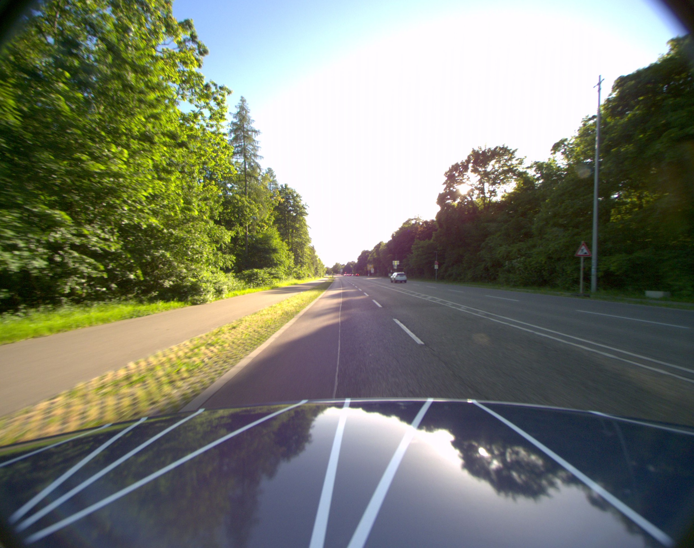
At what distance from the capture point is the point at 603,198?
18818mm

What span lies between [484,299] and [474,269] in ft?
67.4

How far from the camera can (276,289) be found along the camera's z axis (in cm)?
2632

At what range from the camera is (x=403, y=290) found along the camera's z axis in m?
22.3

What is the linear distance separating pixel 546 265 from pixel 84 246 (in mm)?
28262

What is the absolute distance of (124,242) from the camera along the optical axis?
11.0 meters

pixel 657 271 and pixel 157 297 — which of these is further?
pixel 657 271

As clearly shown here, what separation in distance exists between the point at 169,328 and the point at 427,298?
13.1 metres

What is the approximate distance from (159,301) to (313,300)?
7.88 metres

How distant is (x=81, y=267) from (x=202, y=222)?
5692mm

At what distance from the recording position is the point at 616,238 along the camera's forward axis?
57.2 feet

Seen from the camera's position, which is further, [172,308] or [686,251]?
[686,251]

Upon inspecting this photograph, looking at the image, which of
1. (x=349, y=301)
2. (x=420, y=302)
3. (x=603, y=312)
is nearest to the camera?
(x=603, y=312)

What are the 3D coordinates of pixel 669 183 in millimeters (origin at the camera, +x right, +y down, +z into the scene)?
(15902, -4621, 12076)

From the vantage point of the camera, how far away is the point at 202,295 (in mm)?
13083

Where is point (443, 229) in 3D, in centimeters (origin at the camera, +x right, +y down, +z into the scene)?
(1374, -680, 3530)

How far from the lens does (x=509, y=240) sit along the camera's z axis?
26784 mm

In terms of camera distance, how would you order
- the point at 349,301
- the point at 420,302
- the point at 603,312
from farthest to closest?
1. the point at 349,301
2. the point at 420,302
3. the point at 603,312

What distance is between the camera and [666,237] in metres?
13.7

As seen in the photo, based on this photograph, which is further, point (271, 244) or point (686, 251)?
point (271, 244)

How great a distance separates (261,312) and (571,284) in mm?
21031

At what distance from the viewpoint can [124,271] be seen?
10.9 meters

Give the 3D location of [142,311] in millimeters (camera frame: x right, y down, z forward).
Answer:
(-8396, 1395, 9917)
